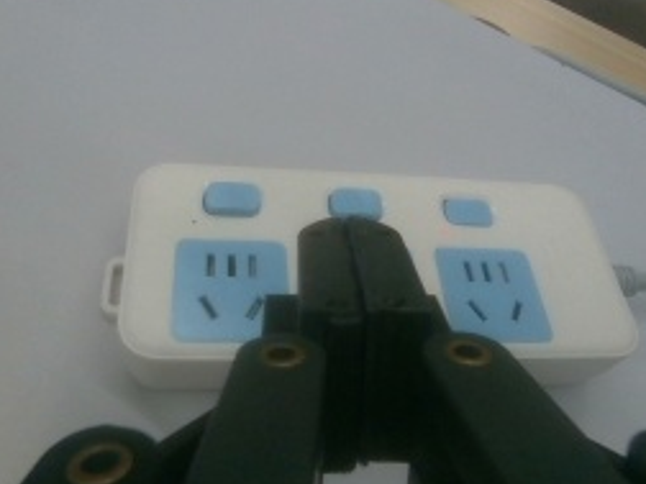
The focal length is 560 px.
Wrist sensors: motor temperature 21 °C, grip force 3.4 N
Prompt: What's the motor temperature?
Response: 21 °C

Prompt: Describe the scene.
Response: A white power strip with blue sockets and blue switches lies on a plain, pale grey surface. A dark gripper with its jaws closed reaches in from the bottom and blocks the middle of the strip. A light wood-coloured edge shows in the top right corner.

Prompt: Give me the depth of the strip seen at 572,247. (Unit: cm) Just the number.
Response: 20.3

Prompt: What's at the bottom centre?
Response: It is the dark gripper, with its jaws closed together.

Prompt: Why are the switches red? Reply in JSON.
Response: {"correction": "The switches are not red; they are blue."}

